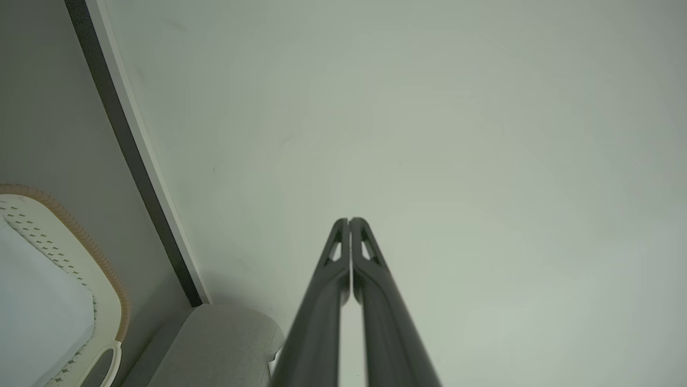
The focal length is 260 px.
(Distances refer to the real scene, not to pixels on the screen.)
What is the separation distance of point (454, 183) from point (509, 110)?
17.9 cm

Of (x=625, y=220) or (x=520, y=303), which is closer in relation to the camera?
(x=625, y=220)

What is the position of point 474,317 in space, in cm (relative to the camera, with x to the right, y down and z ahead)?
(41.8, 36.0, 82.5)

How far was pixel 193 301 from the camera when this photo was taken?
2.669 ft

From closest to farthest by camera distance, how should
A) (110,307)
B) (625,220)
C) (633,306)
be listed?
(110,307) → (625,220) → (633,306)

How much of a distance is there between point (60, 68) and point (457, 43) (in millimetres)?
710

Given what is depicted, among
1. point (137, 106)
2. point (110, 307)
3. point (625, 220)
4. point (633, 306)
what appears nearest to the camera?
point (110, 307)

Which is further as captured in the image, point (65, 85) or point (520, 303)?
point (520, 303)

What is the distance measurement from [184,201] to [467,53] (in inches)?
27.65

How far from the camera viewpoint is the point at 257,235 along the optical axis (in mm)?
691

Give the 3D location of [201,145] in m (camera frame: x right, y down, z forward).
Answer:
(-0.314, -0.131, 0.568)

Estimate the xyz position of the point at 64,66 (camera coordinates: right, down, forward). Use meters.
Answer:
(-0.503, -0.248, 0.435)

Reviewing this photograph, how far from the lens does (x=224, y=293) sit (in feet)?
2.665

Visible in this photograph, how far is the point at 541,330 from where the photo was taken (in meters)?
0.841

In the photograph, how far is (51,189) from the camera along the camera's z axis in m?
0.424

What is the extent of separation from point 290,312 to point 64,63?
31.38 inches

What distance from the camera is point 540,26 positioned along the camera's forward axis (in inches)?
17.46

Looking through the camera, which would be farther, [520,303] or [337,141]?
[520,303]

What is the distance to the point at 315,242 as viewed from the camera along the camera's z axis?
0.695m

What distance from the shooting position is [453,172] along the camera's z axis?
1.928 feet

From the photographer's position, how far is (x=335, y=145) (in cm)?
56.2

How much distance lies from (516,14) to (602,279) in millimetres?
756

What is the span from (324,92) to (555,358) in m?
1.194
